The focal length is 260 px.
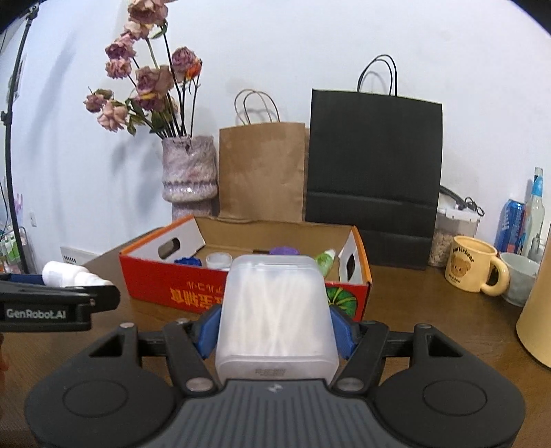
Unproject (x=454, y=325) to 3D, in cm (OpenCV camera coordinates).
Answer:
(24.6, 10.5, 28.1)

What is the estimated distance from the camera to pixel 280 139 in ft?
1.635

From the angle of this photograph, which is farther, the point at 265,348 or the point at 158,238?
the point at 158,238

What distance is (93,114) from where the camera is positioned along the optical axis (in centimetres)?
65.9

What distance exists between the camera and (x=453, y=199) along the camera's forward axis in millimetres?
414

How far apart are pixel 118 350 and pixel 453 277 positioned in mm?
487

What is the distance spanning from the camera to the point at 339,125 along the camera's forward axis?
416mm

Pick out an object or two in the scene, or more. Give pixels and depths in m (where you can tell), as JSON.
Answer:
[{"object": "spray bottle", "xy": [65, 274], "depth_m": 0.160}, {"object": "tan cylinder", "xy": [537, 310]}, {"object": "yellow bear mug", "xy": [471, 270], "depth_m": 0.348}]

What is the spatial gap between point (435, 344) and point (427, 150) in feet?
1.405

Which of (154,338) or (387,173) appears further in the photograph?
(387,173)

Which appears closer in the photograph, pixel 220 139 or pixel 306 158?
pixel 306 158

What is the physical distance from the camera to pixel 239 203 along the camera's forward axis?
22.24 inches

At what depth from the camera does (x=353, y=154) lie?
0.427 meters

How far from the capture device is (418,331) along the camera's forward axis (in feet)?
0.267

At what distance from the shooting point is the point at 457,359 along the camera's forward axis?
57 millimetres

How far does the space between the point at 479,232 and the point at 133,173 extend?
3.288 ft

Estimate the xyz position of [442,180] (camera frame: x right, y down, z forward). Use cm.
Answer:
(38.4, -15.9, 48.6)

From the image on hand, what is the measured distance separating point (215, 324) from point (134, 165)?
76.7 cm
